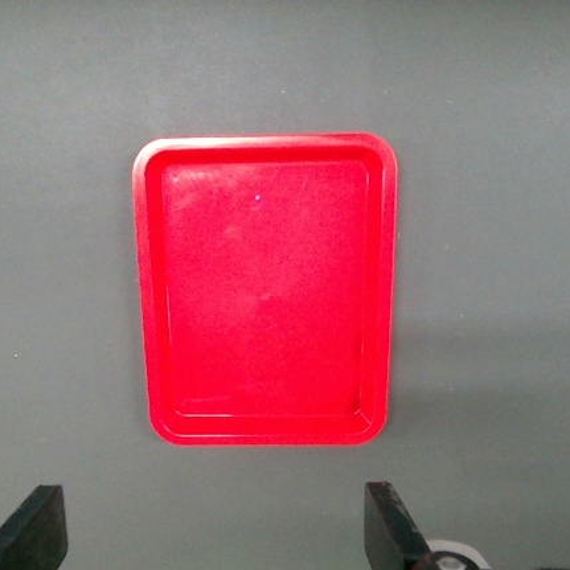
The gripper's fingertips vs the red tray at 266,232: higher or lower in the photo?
Lower.
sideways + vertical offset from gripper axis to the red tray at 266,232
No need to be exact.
Right: 29 mm, up: 125 mm.
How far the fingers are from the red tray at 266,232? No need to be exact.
Approx. 419 mm.
